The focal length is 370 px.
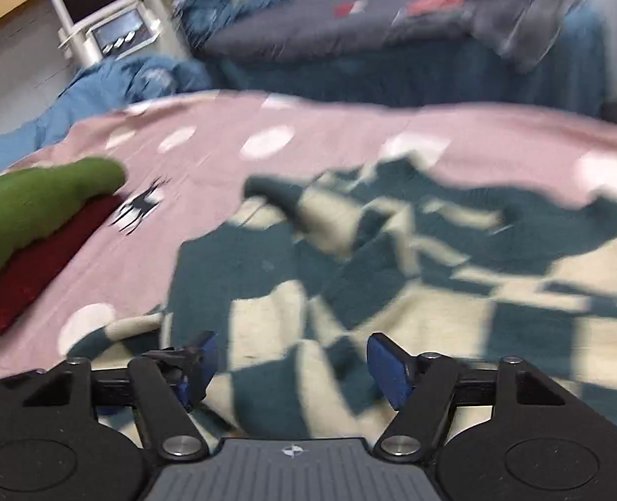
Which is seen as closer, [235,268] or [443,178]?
[235,268]

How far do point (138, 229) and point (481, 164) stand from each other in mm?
369

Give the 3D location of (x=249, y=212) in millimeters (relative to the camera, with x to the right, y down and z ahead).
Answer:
(-45, -29, 280)

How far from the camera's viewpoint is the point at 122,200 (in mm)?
448

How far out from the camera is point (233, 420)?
161 mm

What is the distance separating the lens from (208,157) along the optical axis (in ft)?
1.546

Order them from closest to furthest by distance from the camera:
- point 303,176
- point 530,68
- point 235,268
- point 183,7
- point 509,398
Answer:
point 509,398 < point 235,268 < point 303,176 < point 530,68 < point 183,7

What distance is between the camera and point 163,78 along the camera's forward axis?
2.420 feet

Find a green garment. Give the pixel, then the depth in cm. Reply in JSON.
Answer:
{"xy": [18, 215], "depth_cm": 30.5}

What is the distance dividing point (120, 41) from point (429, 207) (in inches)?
46.85

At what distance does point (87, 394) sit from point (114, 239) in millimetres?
380

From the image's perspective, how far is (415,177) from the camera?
29.9cm

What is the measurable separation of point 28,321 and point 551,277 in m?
0.495

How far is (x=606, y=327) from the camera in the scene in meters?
0.138

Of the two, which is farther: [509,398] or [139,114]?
[139,114]

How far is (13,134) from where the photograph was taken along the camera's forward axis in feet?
2.136

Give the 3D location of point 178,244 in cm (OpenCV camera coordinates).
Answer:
(-12.9, -0.6, 35.3)

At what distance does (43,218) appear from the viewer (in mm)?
333
